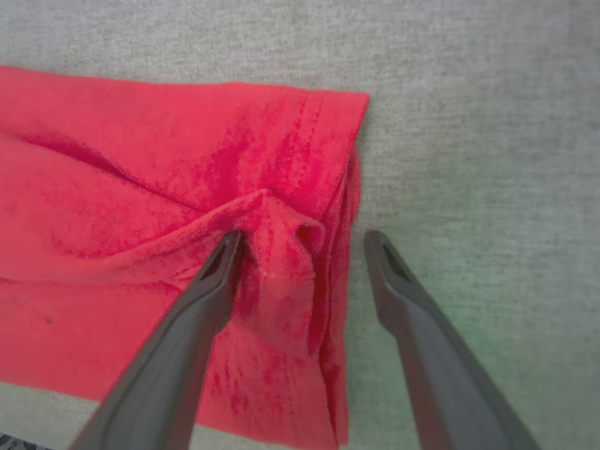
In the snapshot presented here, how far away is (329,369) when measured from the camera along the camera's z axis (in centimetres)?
10.7

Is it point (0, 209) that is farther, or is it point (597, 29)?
point (0, 209)

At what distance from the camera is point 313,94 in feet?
0.316

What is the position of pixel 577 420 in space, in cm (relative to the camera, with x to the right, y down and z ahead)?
(8.9, 6.3, 9.3)

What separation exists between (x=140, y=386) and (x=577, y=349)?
0.399 ft

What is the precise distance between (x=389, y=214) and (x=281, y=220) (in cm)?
3.5

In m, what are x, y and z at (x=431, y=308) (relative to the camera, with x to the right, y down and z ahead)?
(0.032, 0.020, 0.074)

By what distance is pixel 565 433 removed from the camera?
0.094 m

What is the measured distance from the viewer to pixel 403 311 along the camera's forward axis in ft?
0.247

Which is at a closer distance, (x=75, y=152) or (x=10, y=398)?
(x=75, y=152)

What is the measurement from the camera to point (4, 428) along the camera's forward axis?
0.156 metres

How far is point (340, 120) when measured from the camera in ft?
0.307

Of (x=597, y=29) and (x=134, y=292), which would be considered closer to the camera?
(x=597, y=29)

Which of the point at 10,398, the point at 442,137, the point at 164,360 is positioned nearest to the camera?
the point at 164,360

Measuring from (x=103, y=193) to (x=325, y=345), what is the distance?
9.6 cm

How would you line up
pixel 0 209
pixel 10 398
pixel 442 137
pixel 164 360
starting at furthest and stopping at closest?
pixel 10 398, pixel 0 209, pixel 442 137, pixel 164 360

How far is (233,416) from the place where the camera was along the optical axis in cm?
11.6

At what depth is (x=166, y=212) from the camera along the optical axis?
0.106 m

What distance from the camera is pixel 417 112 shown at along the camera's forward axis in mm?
94

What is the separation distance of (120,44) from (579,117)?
0.506ft

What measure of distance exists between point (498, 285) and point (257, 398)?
0.091 meters

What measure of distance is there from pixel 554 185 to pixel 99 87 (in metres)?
0.156

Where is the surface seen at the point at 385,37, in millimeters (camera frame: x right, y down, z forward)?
(27, -58, 93)
